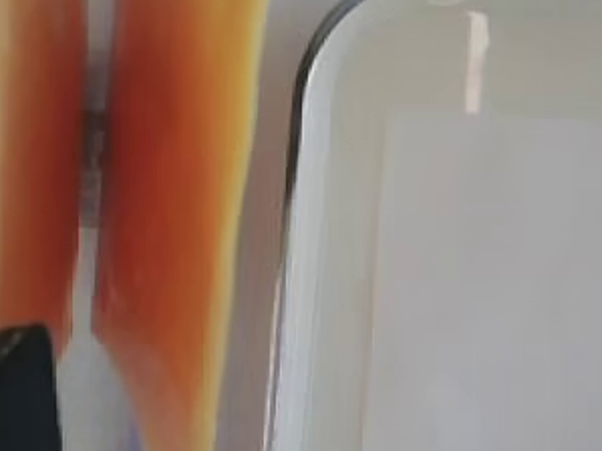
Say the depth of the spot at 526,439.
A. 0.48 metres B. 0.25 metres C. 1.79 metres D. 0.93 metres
B
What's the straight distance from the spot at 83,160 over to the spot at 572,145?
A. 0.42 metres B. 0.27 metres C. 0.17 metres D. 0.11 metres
D
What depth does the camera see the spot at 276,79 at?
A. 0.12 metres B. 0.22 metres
B
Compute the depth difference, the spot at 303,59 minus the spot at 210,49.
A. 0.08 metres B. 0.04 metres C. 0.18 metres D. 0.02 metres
A
